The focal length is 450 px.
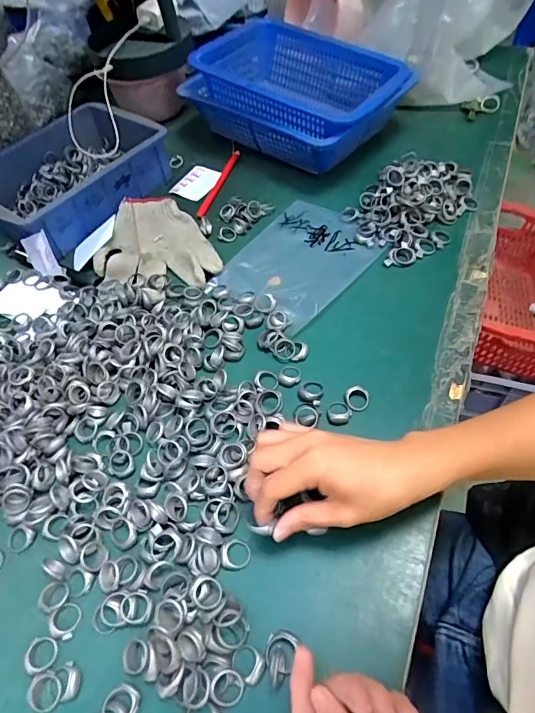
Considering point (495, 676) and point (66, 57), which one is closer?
point (495, 676)

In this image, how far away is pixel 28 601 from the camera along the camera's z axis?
1.118 feet

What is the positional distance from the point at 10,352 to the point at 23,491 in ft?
0.541

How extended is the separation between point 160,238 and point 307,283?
0.212 m

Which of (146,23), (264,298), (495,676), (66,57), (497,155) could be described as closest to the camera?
(495,676)

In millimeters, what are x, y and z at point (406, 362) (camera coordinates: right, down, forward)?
(135, 5, 436)

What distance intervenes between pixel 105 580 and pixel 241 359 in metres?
0.225

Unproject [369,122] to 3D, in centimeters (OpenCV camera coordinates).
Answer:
(13.6, -31.4, 60.0)

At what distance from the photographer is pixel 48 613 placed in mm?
327

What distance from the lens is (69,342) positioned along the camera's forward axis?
464 millimetres

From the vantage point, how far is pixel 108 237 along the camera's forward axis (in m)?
0.555

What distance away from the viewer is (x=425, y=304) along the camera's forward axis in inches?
18.79

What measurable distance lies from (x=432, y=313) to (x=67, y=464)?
38.2 centimetres

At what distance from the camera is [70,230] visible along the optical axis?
57.6 cm

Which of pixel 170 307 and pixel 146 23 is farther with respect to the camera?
pixel 146 23

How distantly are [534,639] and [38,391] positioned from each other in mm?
467

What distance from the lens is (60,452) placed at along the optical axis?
1.345ft

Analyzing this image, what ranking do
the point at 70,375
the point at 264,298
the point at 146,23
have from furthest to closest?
the point at 146,23 → the point at 264,298 → the point at 70,375

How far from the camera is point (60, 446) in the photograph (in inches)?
16.13

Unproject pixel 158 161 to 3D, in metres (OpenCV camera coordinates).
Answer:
(-0.155, -0.276, 0.633)

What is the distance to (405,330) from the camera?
0.459 m

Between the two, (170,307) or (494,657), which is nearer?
(494,657)

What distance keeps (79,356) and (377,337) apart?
300mm
